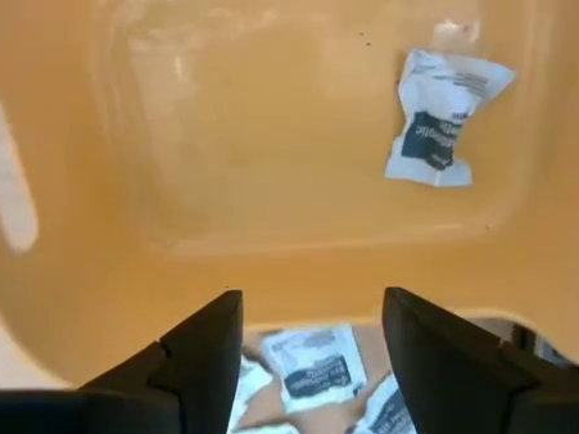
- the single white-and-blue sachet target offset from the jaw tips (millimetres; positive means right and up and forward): [56, 42, 76]
